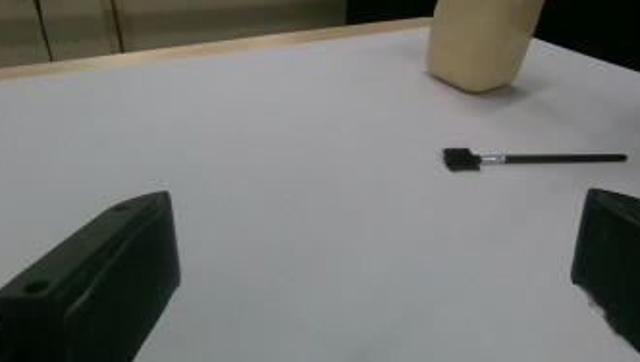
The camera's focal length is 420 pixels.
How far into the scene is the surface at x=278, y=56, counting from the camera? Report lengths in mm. 469 mm
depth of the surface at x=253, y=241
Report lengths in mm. 232 mm
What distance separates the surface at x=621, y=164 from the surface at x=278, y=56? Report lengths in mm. 347 mm
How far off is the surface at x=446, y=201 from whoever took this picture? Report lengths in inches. 10.8 in
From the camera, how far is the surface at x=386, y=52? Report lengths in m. 0.511 m
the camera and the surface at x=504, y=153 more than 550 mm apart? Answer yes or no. No
